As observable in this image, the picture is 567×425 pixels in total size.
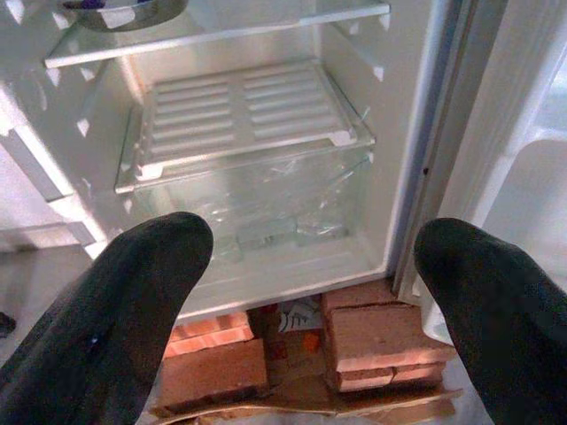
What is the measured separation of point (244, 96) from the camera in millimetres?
576

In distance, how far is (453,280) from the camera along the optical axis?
8.7cm

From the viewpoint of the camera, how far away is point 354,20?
0.486 metres

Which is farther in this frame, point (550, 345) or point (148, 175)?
point (148, 175)

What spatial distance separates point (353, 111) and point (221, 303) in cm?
37.4

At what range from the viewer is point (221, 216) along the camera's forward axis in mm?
594

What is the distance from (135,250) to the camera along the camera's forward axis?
0.070 metres

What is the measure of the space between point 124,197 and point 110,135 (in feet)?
0.288

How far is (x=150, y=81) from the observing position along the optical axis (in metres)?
0.646

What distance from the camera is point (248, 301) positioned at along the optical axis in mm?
612

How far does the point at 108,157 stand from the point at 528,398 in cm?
50.6

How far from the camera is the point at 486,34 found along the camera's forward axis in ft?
0.961

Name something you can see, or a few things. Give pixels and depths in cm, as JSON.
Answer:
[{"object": "bricks", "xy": [376, 341], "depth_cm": 59.4}]

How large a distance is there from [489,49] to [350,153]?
0.251 metres

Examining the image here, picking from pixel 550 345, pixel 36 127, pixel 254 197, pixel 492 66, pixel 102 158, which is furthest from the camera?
pixel 254 197

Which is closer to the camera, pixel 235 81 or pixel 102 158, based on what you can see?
pixel 102 158

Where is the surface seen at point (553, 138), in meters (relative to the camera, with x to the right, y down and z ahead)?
(0.198, -0.054, 0.268)

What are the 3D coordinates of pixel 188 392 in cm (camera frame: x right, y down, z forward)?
(-18.2, 33.9, 67.5)
